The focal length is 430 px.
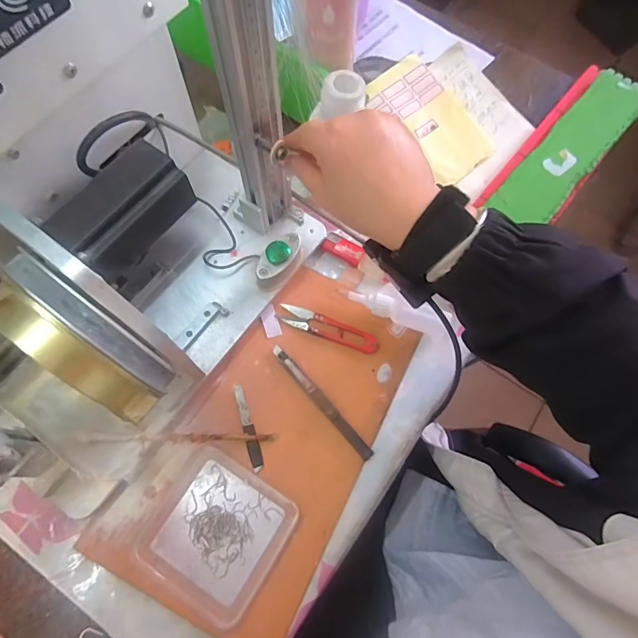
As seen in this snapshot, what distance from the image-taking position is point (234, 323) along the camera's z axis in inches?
16.53

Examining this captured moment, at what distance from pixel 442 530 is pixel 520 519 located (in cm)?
17.4

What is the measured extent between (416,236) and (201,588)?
1.079 feet

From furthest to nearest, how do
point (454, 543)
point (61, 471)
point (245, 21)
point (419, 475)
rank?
point (419, 475) > point (454, 543) > point (61, 471) > point (245, 21)

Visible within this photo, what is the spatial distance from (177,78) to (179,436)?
0.329 m

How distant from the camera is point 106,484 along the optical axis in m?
0.370

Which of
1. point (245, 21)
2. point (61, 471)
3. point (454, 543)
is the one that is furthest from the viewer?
point (454, 543)

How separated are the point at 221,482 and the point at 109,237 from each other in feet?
0.752

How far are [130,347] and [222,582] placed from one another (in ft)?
0.755

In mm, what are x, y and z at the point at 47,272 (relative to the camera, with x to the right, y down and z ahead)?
(-144, -25, 228)

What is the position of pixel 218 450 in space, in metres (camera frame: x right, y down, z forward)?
(-0.092, 0.120, 0.394)

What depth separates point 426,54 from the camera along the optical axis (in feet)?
1.898

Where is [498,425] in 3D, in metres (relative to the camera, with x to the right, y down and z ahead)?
(0.230, 0.135, 0.549)

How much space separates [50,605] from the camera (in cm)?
36.0

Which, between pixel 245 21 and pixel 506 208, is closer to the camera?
pixel 245 21

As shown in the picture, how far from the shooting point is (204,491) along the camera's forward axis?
38.4 centimetres

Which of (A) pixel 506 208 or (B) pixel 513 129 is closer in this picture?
(A) pixel 506 208

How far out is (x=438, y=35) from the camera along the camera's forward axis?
0.583 m

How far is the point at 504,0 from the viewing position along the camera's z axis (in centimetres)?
173.9

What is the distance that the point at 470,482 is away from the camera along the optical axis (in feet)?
1.308

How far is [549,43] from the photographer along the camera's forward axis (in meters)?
1.772

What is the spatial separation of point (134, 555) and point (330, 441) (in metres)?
0.192

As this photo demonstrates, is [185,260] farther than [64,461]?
Yes
